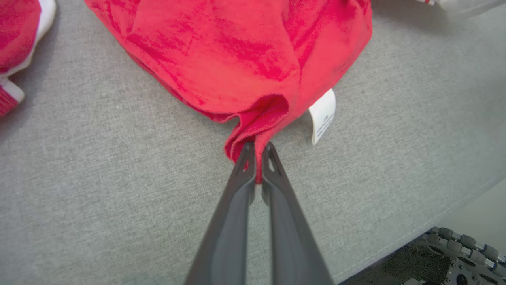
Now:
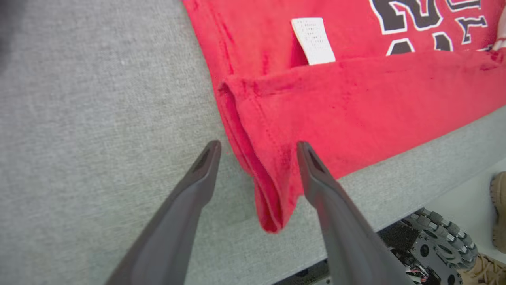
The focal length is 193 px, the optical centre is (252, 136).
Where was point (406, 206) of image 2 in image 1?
[408, 224]
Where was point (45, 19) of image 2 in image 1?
[60, 79]
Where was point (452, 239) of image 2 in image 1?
[492, 265]
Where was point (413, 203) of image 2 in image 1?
[415, 221]
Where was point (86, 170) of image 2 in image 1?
[83, 199]
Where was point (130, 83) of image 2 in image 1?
[123, 123]
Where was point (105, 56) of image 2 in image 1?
[104, 104]
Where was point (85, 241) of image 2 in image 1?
[78, 265]
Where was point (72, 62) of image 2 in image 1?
[78, 110]
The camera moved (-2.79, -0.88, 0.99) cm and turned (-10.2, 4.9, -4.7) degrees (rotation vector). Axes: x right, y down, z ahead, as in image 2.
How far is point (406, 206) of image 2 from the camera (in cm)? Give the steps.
Match in image 1: (408, 224)
Lens distortion: small
Without the rotation = (408, 224) rotated by (10.2, -4.9, 4.7) degrees = (368, 192)
Shift in x = 368 − 406 = -38 px
Pixels from centre = 368 − 252 = 116 px
Depth = (focal length × move right − pixels from centre × move ahead) ÷ shift = (193 × (-2.79) − 116 × 0.99) ÷ (-38) = (-538.47 − 114.84) ÷ (-38) = -653.31 ÷ (-38) = 17.2 cm
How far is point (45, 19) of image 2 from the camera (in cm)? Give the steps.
Match in image 1: (60, 79)
Lens distortion: too large to triangulate
Depth by eye ≈ 10.0 cm
